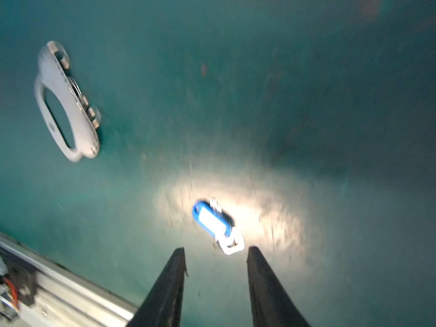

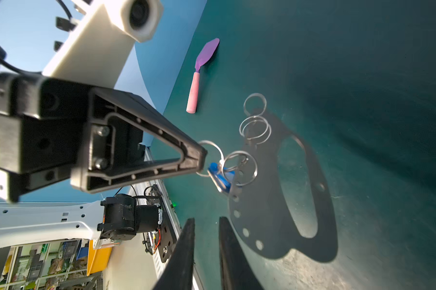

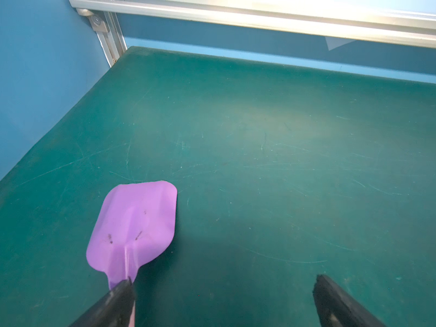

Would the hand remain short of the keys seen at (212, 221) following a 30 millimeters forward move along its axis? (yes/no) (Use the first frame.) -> yes
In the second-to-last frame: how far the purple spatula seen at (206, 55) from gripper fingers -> 426 millimeters
